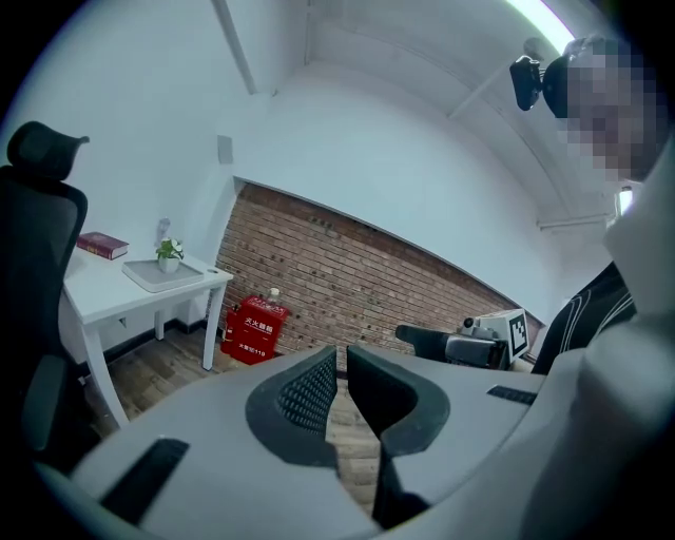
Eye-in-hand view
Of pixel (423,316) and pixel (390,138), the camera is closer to pixel (390,138).
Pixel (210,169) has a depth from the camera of 896mm.
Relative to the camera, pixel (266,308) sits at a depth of 1130mm.
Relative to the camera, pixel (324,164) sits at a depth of 1089mm.
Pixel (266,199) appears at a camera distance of 1214mm.
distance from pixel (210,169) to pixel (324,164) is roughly 883mm
